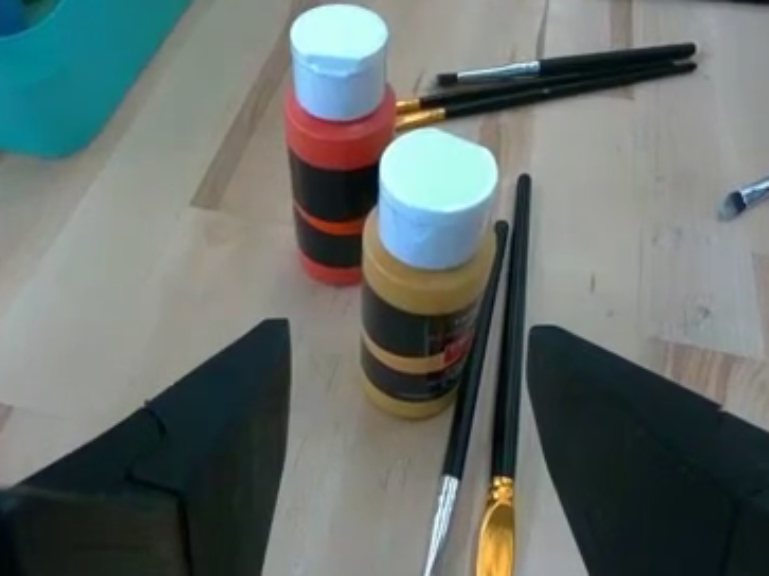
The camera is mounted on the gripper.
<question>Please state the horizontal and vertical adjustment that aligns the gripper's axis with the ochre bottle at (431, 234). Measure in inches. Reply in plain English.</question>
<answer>0.3 inches to the right and 0.0 inches up to line up with the ochre bottle at (431, 234).</answer>
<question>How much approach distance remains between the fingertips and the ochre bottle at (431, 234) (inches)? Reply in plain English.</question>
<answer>Around 2.0 inches to go.</answer>
